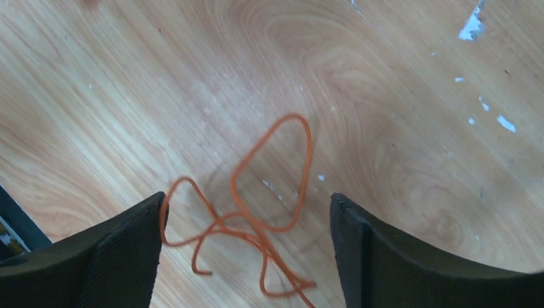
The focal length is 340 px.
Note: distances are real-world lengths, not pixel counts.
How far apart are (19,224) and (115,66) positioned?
0.119 m

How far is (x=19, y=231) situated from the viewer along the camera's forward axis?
0.199m

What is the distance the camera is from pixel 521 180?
14.2 centimetres

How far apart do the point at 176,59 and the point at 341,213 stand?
0.103 metres

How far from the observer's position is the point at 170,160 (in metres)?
0.166

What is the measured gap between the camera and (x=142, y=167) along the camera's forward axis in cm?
16.9

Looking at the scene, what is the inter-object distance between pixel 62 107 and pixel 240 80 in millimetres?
97

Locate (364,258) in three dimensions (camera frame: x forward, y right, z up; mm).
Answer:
(98, 27, -30)

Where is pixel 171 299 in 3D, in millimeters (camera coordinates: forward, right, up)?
(179, -55, -79)

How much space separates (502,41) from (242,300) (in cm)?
16.6

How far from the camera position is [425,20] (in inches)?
5.46

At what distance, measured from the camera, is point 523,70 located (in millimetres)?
136

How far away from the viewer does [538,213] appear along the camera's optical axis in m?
0.144

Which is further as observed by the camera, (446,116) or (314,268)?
(314,268)

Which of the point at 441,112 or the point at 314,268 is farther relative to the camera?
the point at 314,268

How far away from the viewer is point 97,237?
91mm

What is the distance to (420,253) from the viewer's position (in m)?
0.081

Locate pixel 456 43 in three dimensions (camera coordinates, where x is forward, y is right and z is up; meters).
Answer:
(0.138, 0.075, 0.045)

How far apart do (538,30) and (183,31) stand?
0.147 m

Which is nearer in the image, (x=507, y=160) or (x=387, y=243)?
(x=387, y=243)

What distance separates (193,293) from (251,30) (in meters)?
0.136
